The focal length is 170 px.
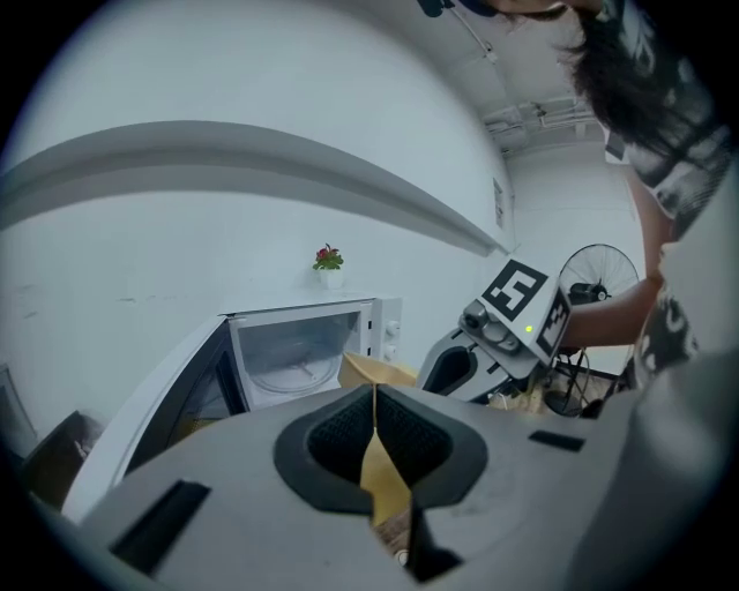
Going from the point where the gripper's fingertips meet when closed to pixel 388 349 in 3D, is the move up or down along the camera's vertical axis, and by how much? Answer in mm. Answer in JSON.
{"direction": "down", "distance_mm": 102}

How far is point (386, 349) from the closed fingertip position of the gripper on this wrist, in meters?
0.388

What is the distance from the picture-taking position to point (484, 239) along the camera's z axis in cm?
160.5

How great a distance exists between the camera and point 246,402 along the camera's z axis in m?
0.265

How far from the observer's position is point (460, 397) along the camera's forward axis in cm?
14.3

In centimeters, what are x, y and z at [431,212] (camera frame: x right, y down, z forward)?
(40.3, -55.2, 107.6)

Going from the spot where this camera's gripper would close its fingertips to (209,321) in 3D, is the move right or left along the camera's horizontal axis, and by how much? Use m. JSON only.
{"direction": "left", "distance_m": 0.259}

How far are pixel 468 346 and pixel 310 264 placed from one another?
62.0 centimetres

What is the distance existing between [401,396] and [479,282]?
2051 mm

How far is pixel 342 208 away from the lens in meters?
0.710

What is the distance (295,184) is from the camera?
1.882ft

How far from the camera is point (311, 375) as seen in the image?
430 millimetres

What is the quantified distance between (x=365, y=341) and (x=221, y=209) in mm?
636

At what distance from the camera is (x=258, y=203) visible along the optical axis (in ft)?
1.672

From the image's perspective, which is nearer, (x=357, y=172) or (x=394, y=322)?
(x=394, y=322)

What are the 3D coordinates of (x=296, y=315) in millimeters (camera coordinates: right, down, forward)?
(-153, 43, 338)

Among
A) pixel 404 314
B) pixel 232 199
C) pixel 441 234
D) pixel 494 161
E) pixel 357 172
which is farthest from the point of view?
pixel 494 161

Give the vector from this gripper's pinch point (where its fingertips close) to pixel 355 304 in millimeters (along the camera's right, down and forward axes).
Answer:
(-48, -30, 322)

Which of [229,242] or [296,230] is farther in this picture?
[296,230]

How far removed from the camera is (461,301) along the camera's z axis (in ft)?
4.925

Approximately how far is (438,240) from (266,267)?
3.551 feet

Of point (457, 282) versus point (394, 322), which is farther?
point (457, 282)

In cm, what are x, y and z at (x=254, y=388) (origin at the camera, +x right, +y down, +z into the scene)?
(-27.7, 22.3, 34.0)

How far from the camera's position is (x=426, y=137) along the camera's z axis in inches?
31.25

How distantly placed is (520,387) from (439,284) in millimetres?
1157

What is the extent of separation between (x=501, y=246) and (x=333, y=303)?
227.9 centimetres

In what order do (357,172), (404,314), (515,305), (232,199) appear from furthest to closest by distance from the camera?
(404,314)
(357,172)
(232,199)
(515,305)
